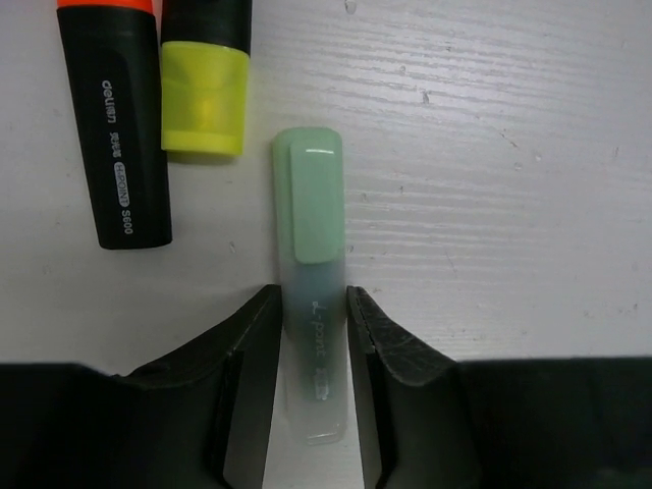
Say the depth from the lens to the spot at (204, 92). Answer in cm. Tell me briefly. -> The depth is 12.2 cm.
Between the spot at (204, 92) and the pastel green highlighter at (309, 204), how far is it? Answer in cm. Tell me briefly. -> My estimate is 4.8 cm.
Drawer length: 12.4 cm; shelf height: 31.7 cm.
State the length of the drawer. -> 12.4 cm
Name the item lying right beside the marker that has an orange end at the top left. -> A yellow and black highlighter
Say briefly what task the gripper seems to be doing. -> Picking up a highlighter
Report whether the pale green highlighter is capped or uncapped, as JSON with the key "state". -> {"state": "capped"}
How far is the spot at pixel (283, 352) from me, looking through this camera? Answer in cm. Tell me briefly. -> Approximately 15.7 cm.
